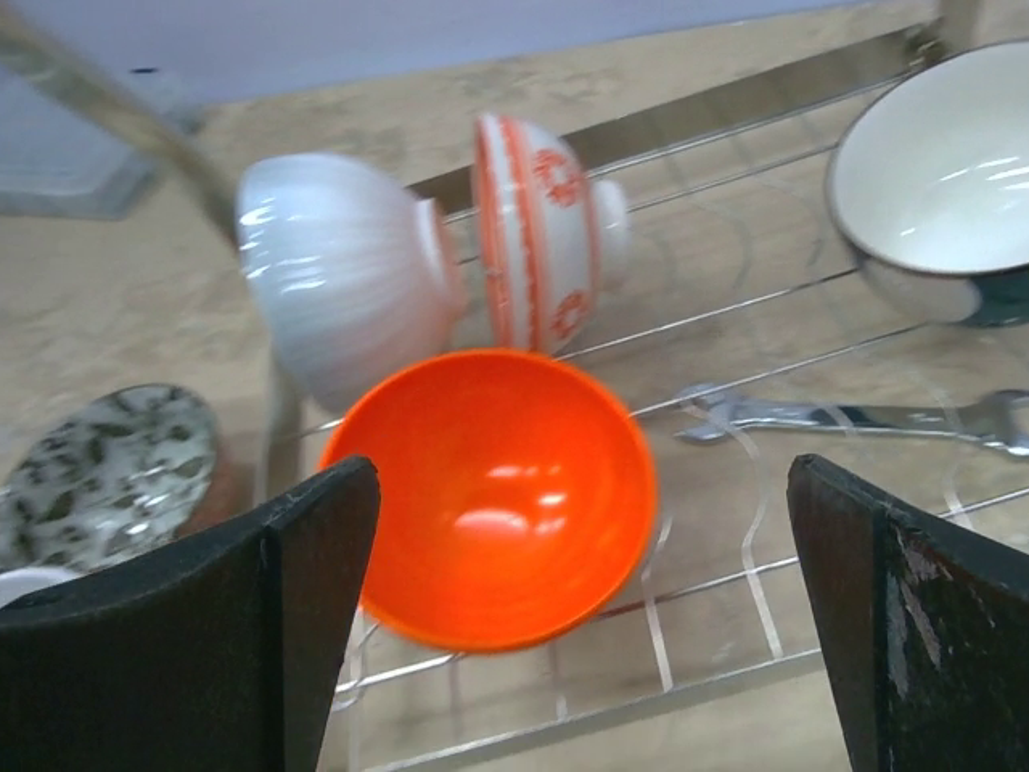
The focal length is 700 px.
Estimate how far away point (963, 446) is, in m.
0.31
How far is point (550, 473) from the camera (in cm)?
27.4
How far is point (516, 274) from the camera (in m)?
0.26
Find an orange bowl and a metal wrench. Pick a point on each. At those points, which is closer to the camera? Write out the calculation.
Orange bowl: pixel (504, 446), depth ≈ 27.4 cm
Metal wrench: pixel (986, 427), depth ≈ 31.2 cm
Compare the depths: 27.4 < 31.2
Closer to the camera: orange bowl
